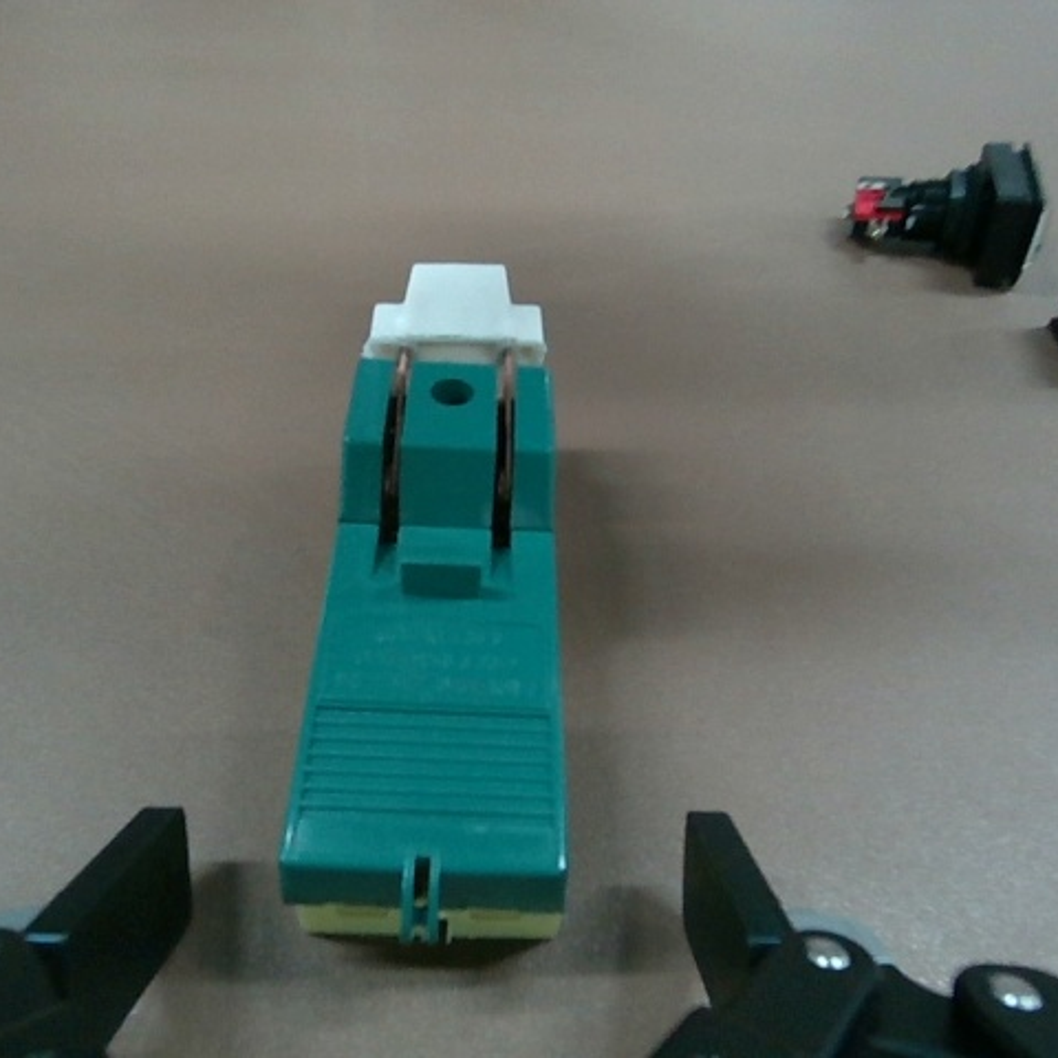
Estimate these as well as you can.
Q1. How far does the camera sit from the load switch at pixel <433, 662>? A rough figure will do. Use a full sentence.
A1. The estimated depth of the load switch at pixel <433, 662> from the camera is 15cm.

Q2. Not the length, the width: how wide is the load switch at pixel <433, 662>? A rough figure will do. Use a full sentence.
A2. The breadth of the load switch at pixel <433, 662> is about 4cm.

